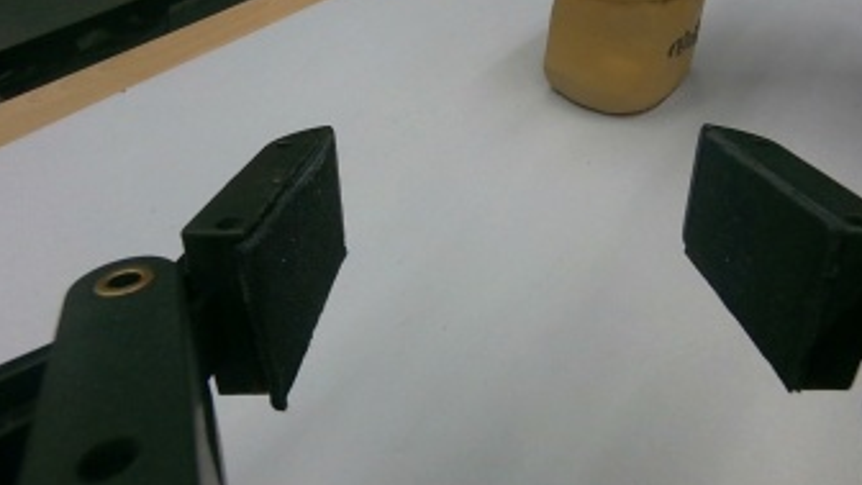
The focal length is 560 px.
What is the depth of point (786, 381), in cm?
8.4
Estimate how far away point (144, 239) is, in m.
0.241
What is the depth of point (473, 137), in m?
0.281
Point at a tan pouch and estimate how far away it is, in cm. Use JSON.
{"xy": [627, 14], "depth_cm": 25.0}
